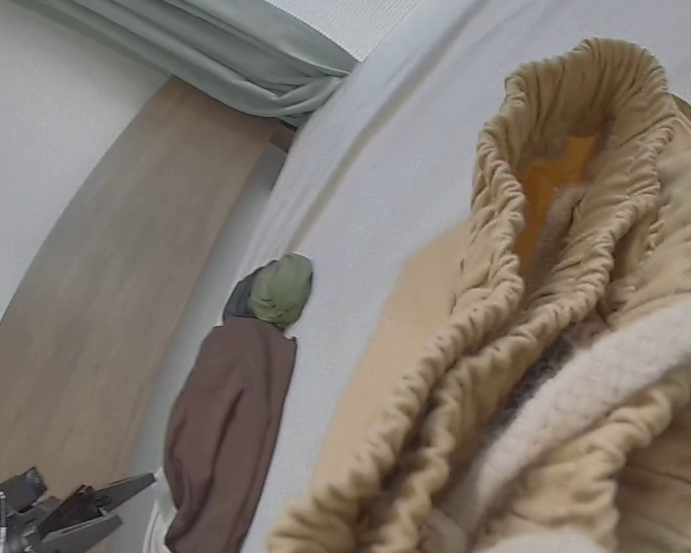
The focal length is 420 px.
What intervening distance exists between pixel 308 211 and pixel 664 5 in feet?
1.797

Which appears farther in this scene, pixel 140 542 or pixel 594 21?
pixel 140 542

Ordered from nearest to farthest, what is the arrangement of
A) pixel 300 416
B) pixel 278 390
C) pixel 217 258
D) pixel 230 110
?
pixel 300 416 < pixel 278 390 < pixel 217 258 < pixel 230 110

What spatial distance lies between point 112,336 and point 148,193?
0.406 metres

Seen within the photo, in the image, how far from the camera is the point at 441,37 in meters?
0.564

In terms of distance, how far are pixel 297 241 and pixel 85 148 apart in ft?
2.852

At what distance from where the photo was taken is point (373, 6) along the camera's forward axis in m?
1.171

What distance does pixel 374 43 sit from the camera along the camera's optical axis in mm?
1265

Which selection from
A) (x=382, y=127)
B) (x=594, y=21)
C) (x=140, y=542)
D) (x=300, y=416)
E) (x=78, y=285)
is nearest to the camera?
(x=594, y=21)

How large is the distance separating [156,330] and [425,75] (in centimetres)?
82.2

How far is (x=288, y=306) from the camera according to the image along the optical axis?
0.533 m

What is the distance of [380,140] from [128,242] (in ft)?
2.542

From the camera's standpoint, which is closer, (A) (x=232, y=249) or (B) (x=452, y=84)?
(B) (x=452, y=84)

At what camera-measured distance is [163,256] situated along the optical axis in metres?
1.082

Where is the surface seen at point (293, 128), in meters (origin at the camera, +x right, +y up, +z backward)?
(-0.191, 0.516, -1.466)

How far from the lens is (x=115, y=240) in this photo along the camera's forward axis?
40.82 inches

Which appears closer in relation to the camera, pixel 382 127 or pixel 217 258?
pixel 382 127

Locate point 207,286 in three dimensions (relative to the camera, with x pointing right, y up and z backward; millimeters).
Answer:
(-376, -20, -1138)

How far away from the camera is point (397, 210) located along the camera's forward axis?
0.407 m

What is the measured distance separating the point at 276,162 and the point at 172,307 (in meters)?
0.636

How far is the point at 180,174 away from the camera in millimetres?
1203

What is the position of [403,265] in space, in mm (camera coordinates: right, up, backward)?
(47, 10, -346)

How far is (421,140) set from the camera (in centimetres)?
44.2
